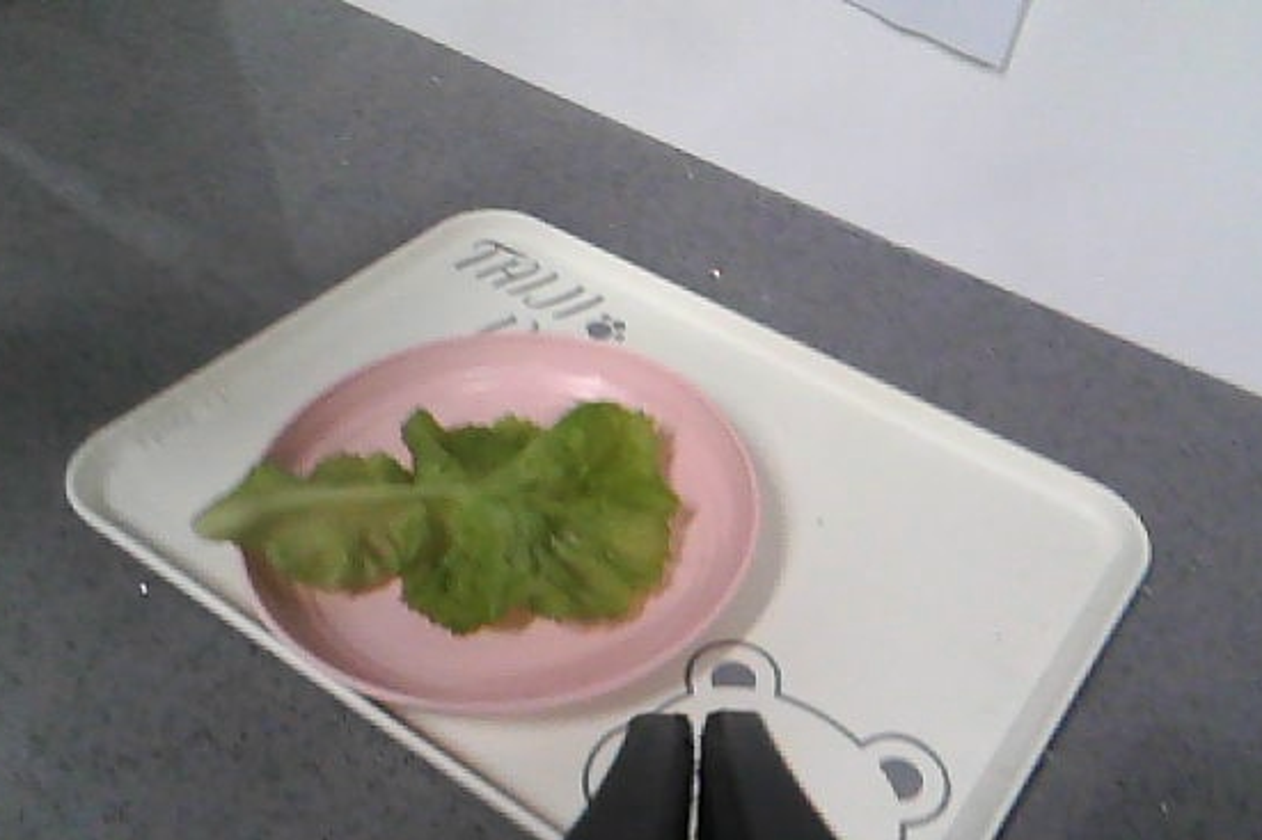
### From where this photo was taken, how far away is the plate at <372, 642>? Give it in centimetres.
41.9 centimetres, roughly.

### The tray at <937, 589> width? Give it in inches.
Something like 15.1 inches.

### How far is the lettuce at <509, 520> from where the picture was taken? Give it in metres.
Roughly 0.435 metres.

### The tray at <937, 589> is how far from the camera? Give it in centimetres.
About 46.3 centimetres.

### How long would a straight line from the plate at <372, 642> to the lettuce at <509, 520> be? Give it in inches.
Looks like 2.6 inches.

